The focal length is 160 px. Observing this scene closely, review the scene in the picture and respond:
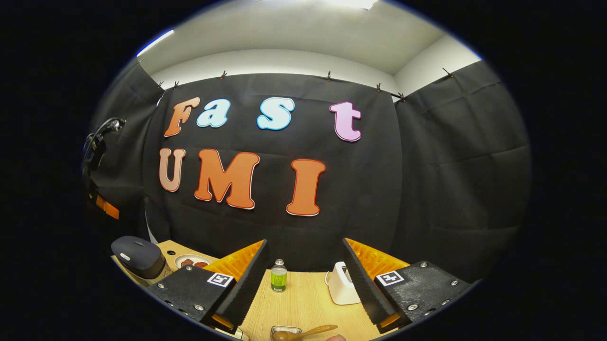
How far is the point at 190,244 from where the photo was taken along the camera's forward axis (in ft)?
2.07

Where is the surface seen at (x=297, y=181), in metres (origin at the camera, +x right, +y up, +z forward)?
(-0.037, -0.045, 0.751)

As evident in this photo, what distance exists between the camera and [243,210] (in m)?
0.70

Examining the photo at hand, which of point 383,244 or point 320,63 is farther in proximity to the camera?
point 320,63

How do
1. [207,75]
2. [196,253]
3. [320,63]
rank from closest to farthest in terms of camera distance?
1. [196,253]
2. [207,75]
3. [320,63]

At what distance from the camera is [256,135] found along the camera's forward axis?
0.75 meters

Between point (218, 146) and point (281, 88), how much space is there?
21.88 inches

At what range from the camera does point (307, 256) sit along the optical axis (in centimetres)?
69.7

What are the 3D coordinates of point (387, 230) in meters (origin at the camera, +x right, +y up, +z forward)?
(0.496, -0.387, 0.760)

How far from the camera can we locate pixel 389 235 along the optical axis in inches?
29.75

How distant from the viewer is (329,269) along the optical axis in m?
0.69

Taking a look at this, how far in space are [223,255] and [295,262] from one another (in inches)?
16.49

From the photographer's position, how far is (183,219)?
2.088 ft

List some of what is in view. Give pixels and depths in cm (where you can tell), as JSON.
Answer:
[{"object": "small clear container", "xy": [286, 331]}, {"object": "back cloth", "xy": [369, 189], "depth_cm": 78.9}]

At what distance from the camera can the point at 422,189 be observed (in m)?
0.67

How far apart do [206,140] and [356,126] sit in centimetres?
87.9

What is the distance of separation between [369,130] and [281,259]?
99.4 centimetres

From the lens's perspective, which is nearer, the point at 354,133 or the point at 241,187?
the point at 241,187
